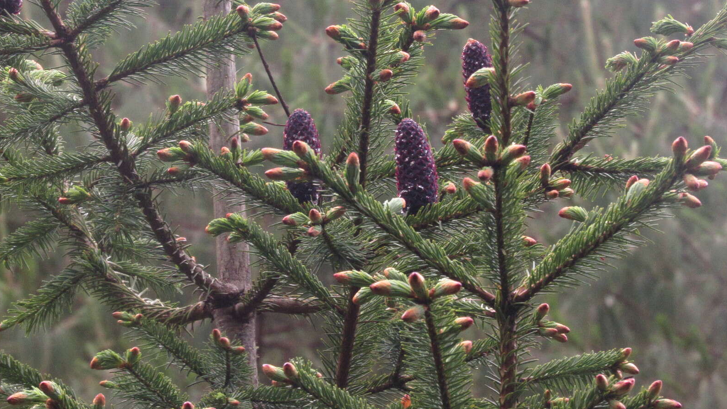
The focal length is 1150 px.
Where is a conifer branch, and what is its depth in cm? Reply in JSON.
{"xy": [656, 57], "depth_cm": 96.7}
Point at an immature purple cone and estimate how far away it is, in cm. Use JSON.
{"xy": [415, 167], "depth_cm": 90.5}
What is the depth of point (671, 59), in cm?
96.3
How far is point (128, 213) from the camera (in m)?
1.054
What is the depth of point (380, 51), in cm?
92.1
